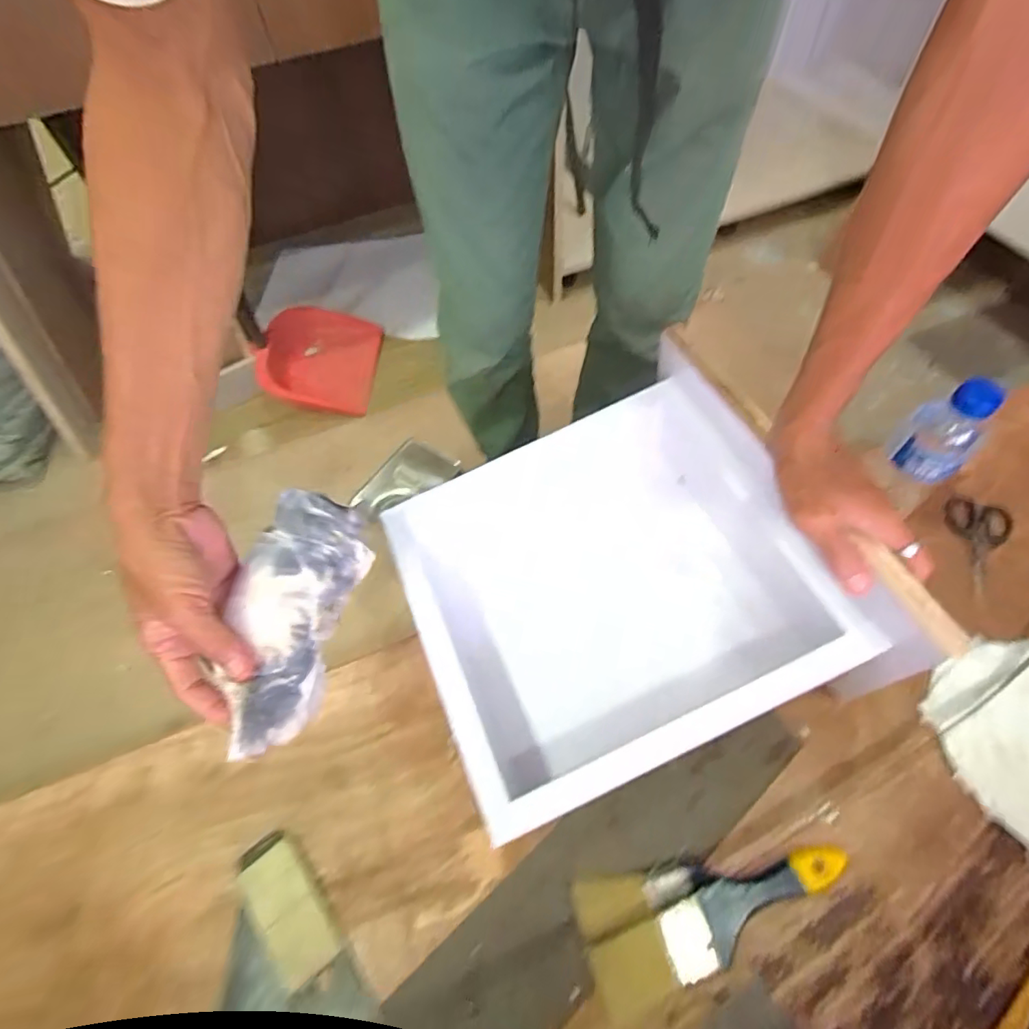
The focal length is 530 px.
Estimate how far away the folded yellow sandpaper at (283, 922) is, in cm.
44.2
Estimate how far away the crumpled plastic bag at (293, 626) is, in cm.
39.1
